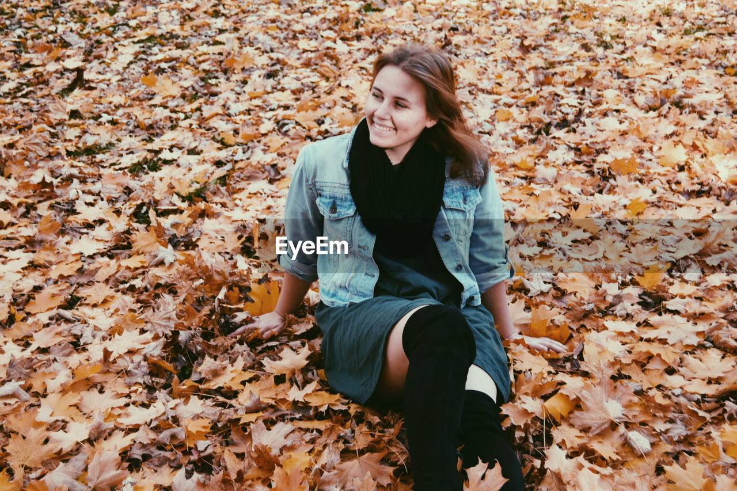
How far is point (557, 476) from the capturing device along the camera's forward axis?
185 cm

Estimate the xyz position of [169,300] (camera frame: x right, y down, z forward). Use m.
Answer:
(-1.01, 0.28, 2.73)

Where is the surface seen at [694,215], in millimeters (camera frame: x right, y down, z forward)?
(2009, -184, 3314)

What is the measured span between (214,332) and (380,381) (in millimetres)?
990

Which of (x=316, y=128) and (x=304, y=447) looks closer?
(x=304, y=447)

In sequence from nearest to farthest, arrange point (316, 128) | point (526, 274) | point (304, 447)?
point (304, 447) < point (526, 274) < point (316, 128)

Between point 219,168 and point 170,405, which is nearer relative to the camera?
point 170,405

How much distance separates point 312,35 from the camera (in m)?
6.30

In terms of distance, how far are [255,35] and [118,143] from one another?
2.53 metres

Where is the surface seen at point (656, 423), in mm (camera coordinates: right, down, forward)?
(1117, 691, 2090)

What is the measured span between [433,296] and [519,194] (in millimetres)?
1727

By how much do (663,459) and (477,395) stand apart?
2.40 feet

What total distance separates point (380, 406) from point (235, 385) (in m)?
0.64

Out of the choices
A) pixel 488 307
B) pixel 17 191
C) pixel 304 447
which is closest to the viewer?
pixel 304 447

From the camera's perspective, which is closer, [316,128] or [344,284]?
[344,284]

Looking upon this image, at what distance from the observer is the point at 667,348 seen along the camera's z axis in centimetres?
243

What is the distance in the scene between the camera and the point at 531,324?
258 centimetres

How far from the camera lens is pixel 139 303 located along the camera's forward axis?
2.84 m

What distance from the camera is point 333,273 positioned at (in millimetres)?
2273

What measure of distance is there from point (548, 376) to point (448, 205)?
0.88 m

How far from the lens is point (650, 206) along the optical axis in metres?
3.43

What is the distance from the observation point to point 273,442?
2.03m

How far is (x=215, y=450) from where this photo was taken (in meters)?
2.03
